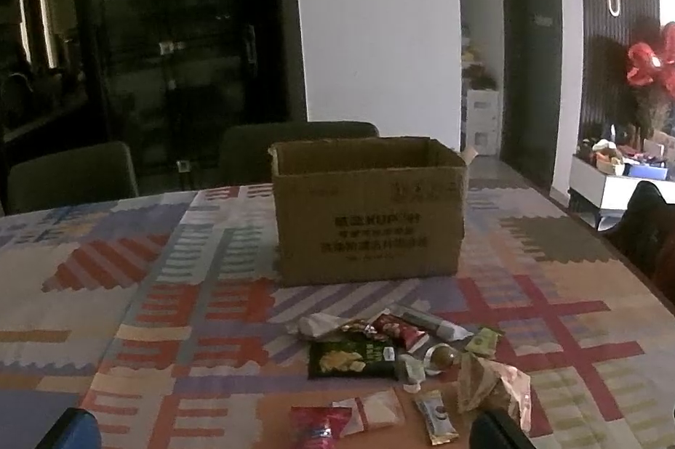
Query: The black-and-green chip bag near (x=350, y=359) and the crumpled pinkish bag near (x=498, y=389): which is further from the camera?
Result: The black-and-green chip bag.
Query: Please work out how wide the open cardboard box near (x=367, y=210) is. Give it in m. Round it.
Result: ~0.23 m.
Query: How far into the scene is the open cardboard box near (x=367, y=210), counting from the camera? Give it in m. Round it.
Result: ~0.51 m.
Query: Can you tell how far the red packet near (x=310, y=447) is from the camera? Give it in m. Round it.
Result: ~0.32 m.
